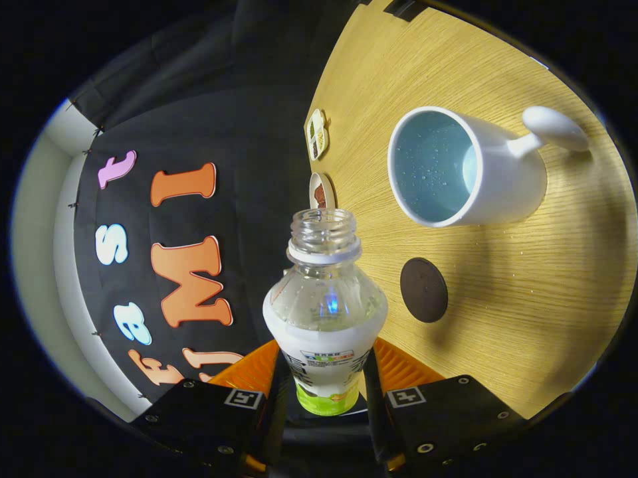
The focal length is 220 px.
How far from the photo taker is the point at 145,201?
71.0 centimetres

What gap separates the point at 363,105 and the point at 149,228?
35.46 inches

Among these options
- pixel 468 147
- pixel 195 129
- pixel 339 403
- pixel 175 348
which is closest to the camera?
pixel 339 403

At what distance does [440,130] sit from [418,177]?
51mm

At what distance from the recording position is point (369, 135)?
0.384 metres

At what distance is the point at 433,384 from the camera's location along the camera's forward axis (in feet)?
0.213

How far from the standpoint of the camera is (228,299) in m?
0.724

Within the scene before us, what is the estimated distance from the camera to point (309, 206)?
0.824 m

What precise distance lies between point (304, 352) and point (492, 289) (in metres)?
0.221

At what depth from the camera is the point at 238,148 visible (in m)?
0.807

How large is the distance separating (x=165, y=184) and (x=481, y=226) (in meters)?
1.030

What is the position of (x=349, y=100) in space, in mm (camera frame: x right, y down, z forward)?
(70, -395, 431)

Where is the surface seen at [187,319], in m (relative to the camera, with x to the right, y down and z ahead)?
(-0.519, 0.353, 0.682)

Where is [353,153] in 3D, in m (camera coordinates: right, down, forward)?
(0.077, -0.227, 0.460)

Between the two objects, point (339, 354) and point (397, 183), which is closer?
point (339, 354)

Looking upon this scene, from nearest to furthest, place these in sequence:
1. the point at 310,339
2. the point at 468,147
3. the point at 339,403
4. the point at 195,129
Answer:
the point at 310,339
the point at 339,403
the point at 468,147
the point at 195,129

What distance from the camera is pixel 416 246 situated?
12.23 inches

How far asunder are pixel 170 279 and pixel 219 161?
1.886ft

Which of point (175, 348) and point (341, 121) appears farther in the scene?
point (175, 348)

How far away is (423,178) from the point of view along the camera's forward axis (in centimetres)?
16.0

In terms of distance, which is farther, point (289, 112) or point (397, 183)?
point (289, 112)

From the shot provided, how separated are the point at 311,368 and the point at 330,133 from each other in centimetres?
63.1

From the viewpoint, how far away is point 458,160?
161mm
